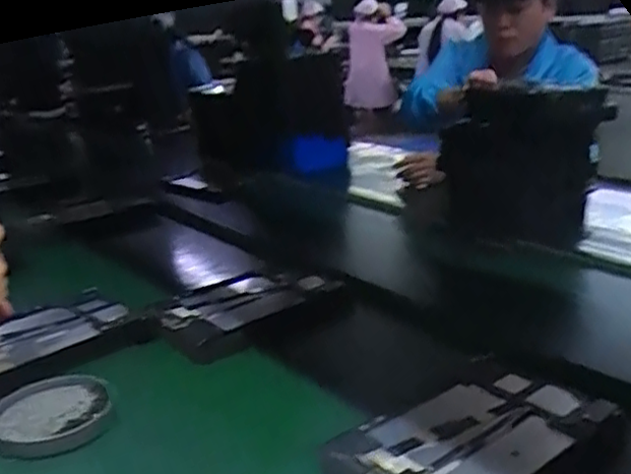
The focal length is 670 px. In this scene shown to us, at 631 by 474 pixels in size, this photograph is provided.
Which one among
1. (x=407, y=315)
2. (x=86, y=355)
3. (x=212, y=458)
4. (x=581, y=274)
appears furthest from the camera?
(x=581, y=274)

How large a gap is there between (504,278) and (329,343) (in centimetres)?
32.6

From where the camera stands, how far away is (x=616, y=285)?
42.82 inches

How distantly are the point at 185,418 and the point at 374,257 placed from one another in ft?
3.030

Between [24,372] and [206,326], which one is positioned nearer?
[24,372]

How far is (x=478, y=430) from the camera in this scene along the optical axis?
1.959 ft

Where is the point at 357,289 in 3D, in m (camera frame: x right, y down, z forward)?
(0.060, 0.075, 0.970)

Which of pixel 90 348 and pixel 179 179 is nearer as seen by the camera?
pixel 90 348

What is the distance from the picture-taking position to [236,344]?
0.875m

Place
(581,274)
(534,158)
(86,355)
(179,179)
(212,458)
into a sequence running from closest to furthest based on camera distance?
(212,458)
(86,355)
(581,274)
(534,158)
(179,179)

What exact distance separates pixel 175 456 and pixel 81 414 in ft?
0.345

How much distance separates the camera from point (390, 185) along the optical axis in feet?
5.237

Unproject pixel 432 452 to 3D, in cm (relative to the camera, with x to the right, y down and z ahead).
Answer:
(10.0, 18.3, 57.4)

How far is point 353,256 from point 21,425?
99.4 cm

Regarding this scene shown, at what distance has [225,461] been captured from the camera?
698 millimetres

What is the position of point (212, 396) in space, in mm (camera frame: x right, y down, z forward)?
(-108, 167, 709)

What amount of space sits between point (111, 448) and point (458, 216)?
0.897 meters

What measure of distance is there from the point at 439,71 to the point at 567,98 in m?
0.629

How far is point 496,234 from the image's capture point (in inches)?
53.15

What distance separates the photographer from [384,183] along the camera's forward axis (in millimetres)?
1595

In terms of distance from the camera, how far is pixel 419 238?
1458 millimetres

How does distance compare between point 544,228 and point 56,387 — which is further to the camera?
point 544,228

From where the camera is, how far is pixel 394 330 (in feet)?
3.291
